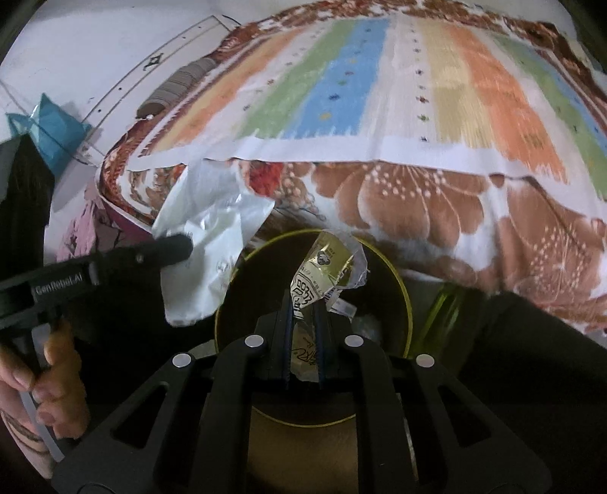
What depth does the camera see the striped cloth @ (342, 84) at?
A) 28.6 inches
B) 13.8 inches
B
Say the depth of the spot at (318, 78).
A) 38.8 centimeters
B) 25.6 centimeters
A
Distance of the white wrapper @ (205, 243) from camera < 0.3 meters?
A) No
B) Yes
B
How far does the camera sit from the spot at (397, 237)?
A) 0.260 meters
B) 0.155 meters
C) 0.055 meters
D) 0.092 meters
A
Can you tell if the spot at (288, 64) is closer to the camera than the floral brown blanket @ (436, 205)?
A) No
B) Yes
A
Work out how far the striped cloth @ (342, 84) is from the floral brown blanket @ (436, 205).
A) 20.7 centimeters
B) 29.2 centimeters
B
